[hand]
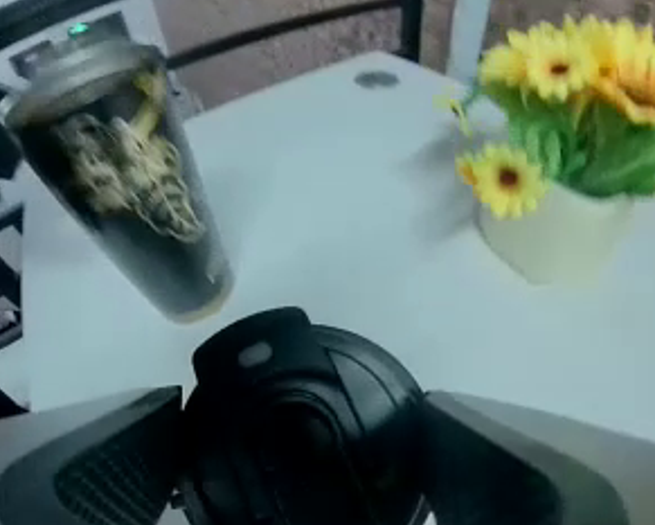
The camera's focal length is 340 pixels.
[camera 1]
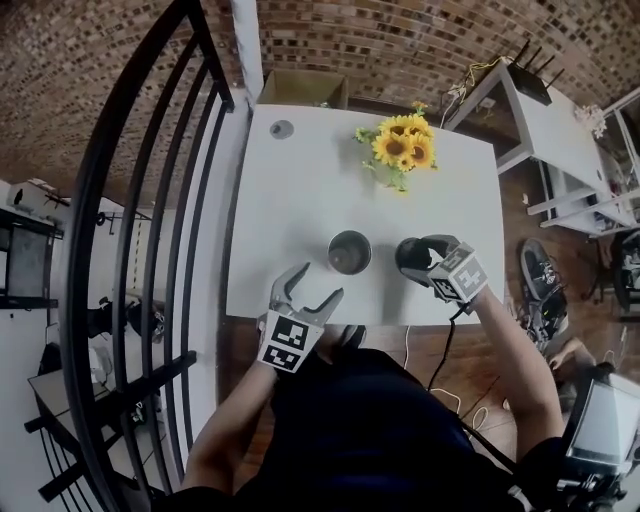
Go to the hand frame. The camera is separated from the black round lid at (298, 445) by 10.6 cm.
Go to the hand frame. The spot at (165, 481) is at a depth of 9.8 cm.
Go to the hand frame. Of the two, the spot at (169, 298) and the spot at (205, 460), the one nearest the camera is the spot at (205, 460).
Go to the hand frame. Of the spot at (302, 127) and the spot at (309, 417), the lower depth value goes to the spot at (309, 417).
